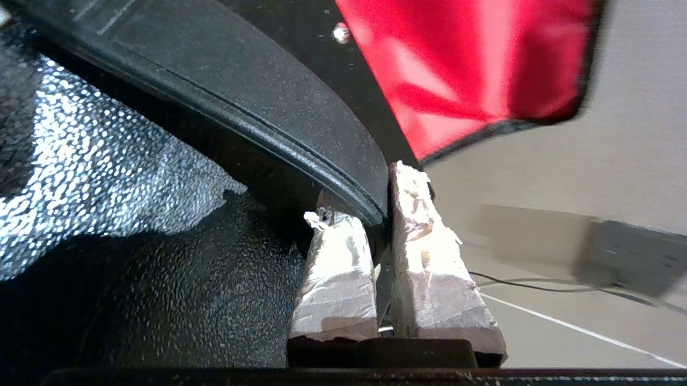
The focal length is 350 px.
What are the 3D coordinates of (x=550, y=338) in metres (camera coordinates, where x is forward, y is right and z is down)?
(0.665, 0.401, 0.279)

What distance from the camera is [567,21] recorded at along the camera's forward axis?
21.3 cm

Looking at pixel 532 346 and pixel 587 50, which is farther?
pixel 532 346

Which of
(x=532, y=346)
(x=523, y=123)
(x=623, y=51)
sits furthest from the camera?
(x=532, y=346)

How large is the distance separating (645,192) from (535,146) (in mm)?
99

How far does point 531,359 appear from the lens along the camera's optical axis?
2.196 ft

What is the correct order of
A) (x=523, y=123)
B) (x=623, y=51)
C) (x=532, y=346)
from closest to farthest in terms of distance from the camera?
1. (x=623, y=51)
2. (x=523, y=123)
3. (x=532, y=346)

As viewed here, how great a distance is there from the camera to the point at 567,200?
34.7 cm

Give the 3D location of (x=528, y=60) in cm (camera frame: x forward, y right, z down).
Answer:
(24.4, 13.1, -9.6)

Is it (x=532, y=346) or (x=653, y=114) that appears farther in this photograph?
(x=532, y=346)

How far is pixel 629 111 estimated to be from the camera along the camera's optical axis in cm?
24.4

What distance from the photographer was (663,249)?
0.345m

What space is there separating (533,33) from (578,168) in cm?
14.2

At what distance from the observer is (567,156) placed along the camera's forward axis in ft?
0.990

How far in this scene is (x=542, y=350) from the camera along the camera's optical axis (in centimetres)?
66.7

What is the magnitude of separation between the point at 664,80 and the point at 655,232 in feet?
0.605

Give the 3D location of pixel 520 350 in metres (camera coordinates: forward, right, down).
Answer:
(0.679, 0.349, 0.308)

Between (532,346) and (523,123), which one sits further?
(532,346)

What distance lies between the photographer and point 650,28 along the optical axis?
198mm

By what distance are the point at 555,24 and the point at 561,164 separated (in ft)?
0.458

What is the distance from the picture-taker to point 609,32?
20.8 cm

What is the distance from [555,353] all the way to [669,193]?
0.496 meters

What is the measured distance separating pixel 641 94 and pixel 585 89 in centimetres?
3.2
